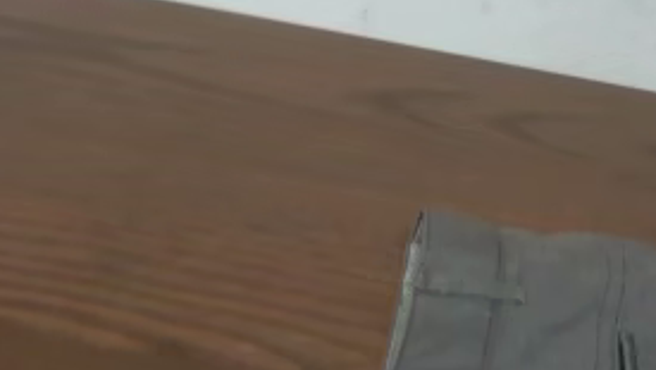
**Estimate how far point column 378, row 294 lies from point column 15, row 304 in the physical scene.
A: 0.026 m
B: 0.047 m
C: 0.150 m
D: 0.084 m**
C

**What distance is point column 337, row 313 from the camera at?
A: 1.300 m
B: 0.680 m
C: 0.356 m**
C

**Find the distance between point column 206, row 263 and point column 141, row 354.
A: 0.016 m
B: 0.031 m
C: 0.060 m
D: 0.115 m**
C

